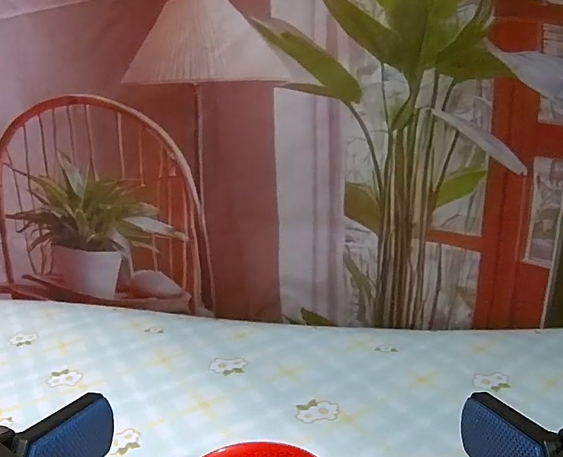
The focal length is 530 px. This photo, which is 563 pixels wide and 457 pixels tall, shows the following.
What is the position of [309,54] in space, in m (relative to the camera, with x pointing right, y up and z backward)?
(0.035, 0.226, -0.670)

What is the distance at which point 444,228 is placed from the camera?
70.0cm

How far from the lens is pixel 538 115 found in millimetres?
619

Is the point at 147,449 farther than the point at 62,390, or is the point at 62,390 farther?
the point at 62,390

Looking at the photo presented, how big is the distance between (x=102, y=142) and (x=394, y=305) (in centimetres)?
49.9

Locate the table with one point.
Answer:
[241, 364]

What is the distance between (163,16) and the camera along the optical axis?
2.276 ft

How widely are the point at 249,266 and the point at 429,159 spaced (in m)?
0.31

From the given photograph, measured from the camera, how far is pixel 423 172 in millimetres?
684

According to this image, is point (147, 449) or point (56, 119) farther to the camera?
point (56, 119)

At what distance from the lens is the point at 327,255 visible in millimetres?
764

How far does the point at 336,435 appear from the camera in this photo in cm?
50.4

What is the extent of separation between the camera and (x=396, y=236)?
725 millimetres

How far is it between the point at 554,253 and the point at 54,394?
0.67m

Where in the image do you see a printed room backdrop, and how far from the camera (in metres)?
[205, 57], 0.702 metres

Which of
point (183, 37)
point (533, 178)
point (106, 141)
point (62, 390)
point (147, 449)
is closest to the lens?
point (147, 449)

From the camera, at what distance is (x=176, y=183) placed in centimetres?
78.1

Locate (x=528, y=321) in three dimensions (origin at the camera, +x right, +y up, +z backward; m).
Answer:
(0.356, -0.129, -0.706)

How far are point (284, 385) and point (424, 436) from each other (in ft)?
0.57
